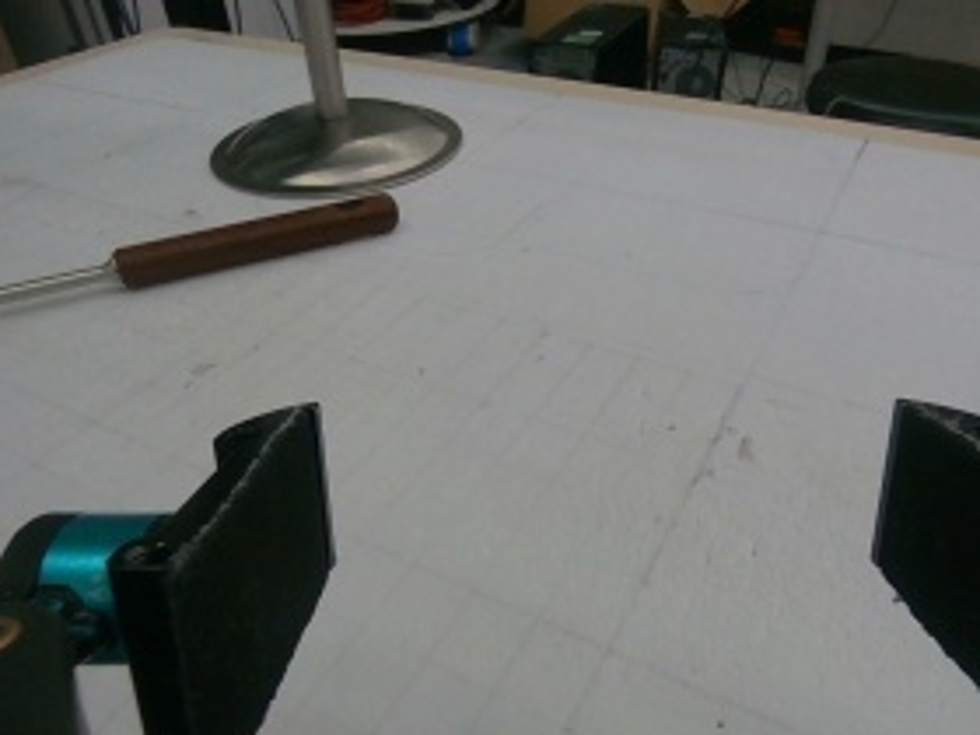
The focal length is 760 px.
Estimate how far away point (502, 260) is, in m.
0.345
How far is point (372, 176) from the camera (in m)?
0.411
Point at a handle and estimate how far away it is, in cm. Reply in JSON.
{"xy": [176, 257], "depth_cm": 33.2}
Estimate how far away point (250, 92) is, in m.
0.541
